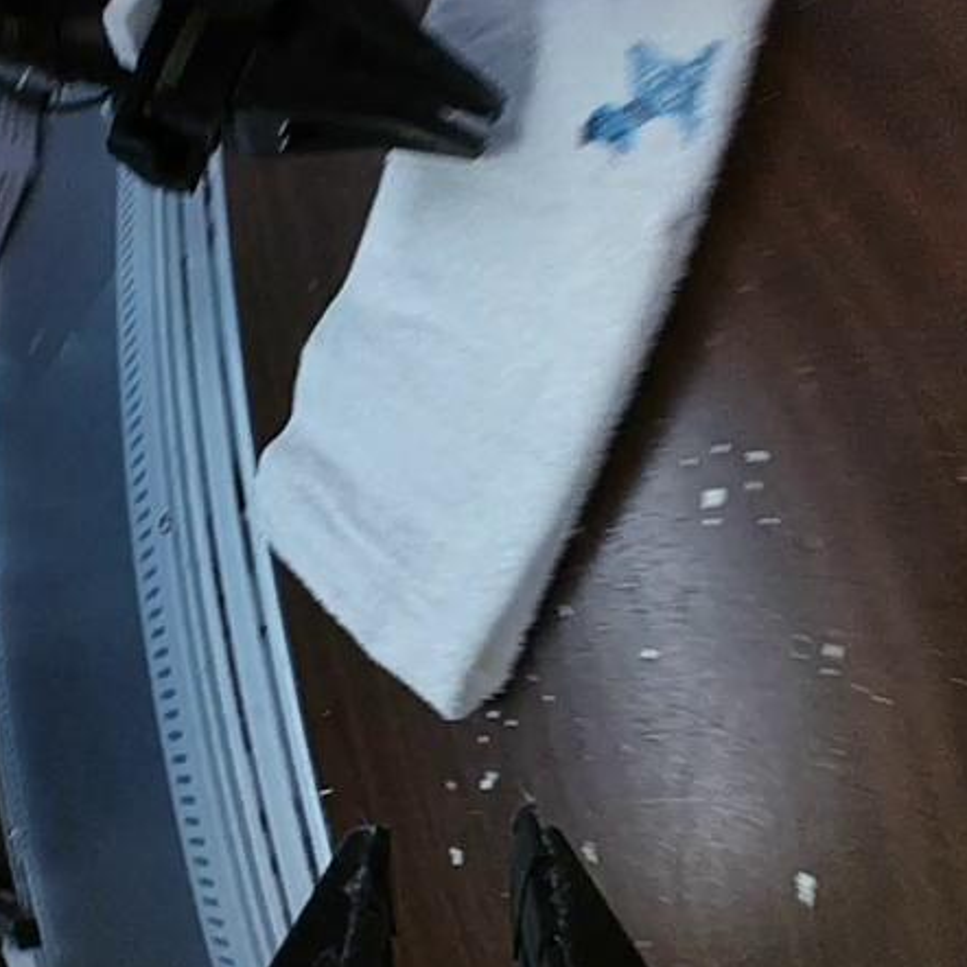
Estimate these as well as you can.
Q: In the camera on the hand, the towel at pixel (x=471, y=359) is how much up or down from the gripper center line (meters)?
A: Up 0.027 metres
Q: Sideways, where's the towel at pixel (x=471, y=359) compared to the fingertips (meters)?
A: Right 0.007 metres
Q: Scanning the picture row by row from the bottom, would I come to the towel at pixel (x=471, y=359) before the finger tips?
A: No
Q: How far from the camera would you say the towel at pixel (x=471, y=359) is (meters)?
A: 0.222 metres
